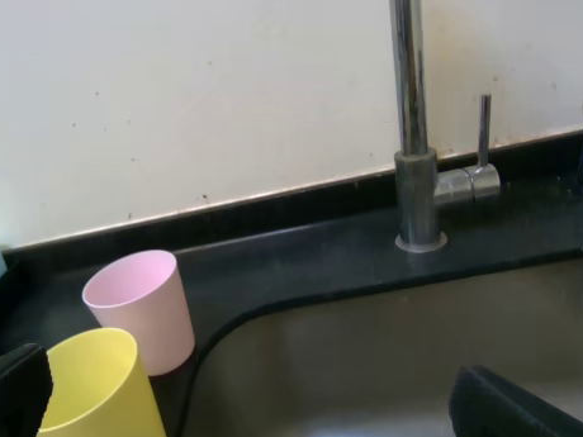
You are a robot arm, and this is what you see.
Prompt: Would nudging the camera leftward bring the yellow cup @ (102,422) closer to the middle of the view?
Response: yes

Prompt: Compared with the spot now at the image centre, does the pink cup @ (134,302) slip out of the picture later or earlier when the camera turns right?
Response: earlier

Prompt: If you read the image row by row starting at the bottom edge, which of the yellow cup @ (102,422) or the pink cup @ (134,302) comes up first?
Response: the yellow cup

